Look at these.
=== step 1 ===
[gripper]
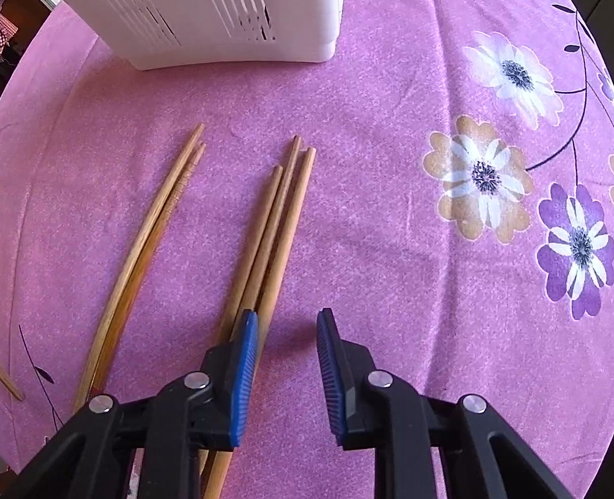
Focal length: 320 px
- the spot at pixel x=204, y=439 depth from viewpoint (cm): 6.3
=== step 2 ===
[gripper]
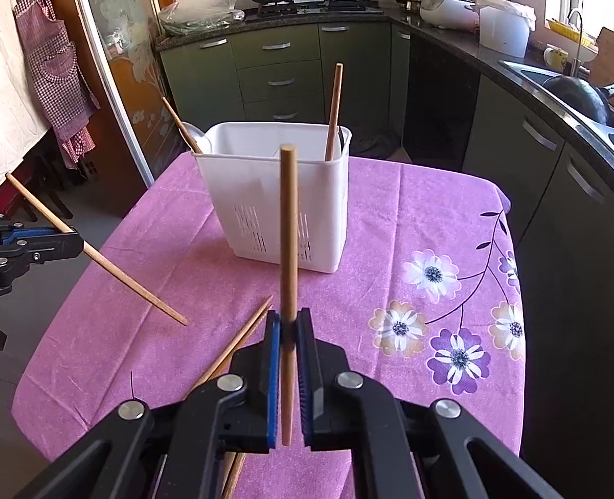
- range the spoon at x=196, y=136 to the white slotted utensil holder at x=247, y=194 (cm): 7.6
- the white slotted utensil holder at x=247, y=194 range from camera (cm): 29.2
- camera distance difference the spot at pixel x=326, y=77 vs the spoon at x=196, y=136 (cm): 129.8
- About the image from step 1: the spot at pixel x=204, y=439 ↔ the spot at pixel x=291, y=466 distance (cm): 8.3
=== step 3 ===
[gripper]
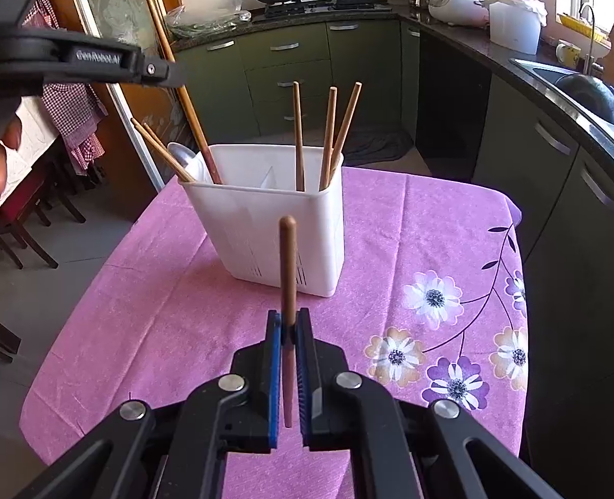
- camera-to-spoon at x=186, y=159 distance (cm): 27.7
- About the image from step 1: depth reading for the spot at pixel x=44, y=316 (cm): 14.5
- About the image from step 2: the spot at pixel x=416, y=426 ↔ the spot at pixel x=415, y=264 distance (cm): 31.1
